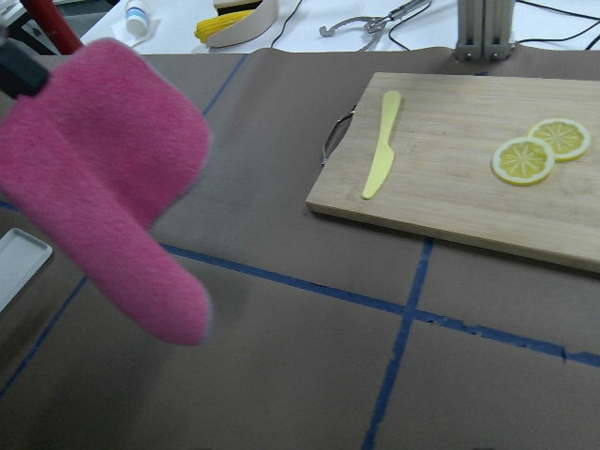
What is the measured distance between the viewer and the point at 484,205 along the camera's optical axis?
43.3cm

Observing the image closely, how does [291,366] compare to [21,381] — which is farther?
[21,381]

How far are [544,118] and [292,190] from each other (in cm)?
29.6

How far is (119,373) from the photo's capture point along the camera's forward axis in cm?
45.6

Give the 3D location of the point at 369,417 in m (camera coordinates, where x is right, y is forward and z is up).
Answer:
(0.057, 0.361, -0.162)

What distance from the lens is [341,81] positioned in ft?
2.13

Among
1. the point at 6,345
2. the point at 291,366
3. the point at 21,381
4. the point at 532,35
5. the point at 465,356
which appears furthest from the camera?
the point at 532,35

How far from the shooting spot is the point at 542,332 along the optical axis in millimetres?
361

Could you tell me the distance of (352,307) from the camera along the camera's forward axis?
16.71 inches

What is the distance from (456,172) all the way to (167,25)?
99.9 cm

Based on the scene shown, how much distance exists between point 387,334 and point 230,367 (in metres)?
0.16

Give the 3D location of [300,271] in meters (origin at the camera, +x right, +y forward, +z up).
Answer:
(-0.001, 0.467, -0.052)

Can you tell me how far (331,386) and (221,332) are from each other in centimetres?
13.1

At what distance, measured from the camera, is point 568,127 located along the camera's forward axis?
1.498 feet

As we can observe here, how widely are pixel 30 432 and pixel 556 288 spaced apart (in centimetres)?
53.1

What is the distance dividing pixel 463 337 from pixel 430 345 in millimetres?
29

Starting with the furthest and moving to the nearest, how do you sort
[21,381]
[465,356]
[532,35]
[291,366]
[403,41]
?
[403,41] > [532,35] > [21,381] > [291,366] > [465,356]

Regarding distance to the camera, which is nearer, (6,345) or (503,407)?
(503,407)

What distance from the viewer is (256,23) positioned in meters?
1.00

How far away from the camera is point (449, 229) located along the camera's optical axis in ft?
1.40

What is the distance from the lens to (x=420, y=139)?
510 millimetres

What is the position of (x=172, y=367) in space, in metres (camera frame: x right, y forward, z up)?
(-0.132, 0.443, -0.147)

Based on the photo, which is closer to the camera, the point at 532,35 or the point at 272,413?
the point at 272,413
